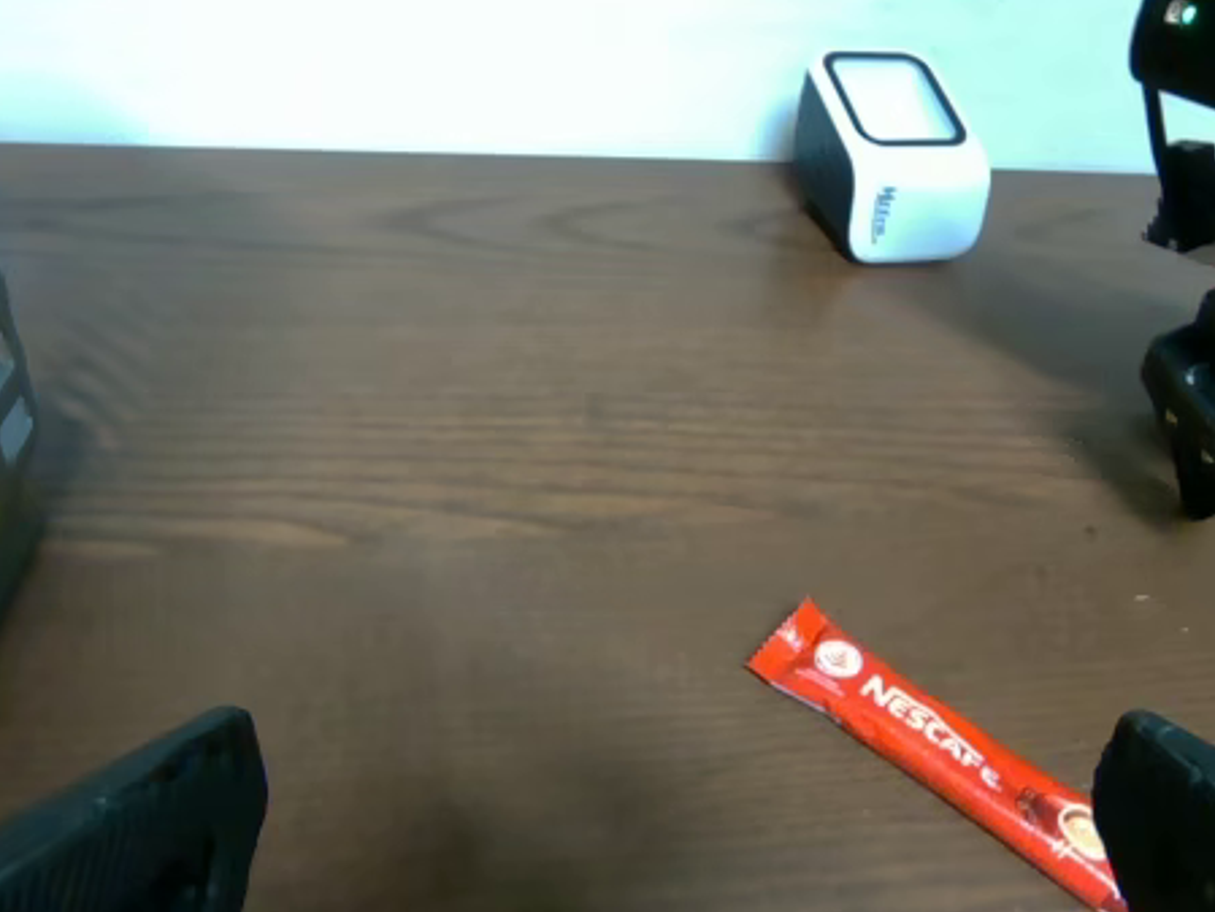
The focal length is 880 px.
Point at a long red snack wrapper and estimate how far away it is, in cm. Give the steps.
Pixel: (810, 661)
Endpoints: (940, 794), (983, 734)
Size in the image = √((983 − 940)² + (794 − 734)²) = 74 px
Physical size ≈ 2.3 cm
Distance = focal length × physical size ÷ size in the image = 880 × 2.3 ÷ 74 = 27.4 cm
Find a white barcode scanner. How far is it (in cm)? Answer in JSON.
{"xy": [894, 174], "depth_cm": 48.2}
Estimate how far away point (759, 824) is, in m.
0.249
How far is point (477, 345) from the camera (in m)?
0.414
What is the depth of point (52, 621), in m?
0.274
